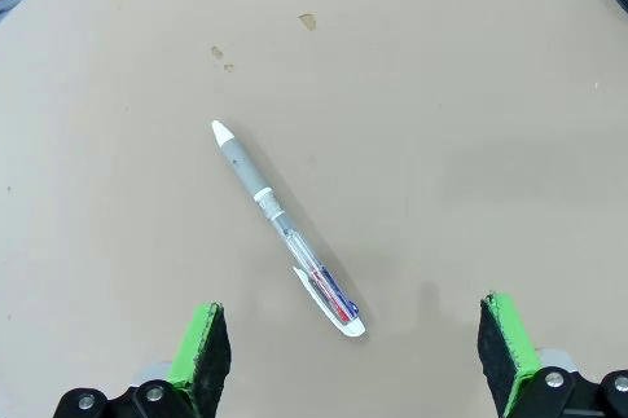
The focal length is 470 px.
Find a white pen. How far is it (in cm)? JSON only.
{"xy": [288, 234], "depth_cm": 24.3}
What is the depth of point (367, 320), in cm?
24.0
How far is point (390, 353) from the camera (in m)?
0.24
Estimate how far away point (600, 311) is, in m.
0.22
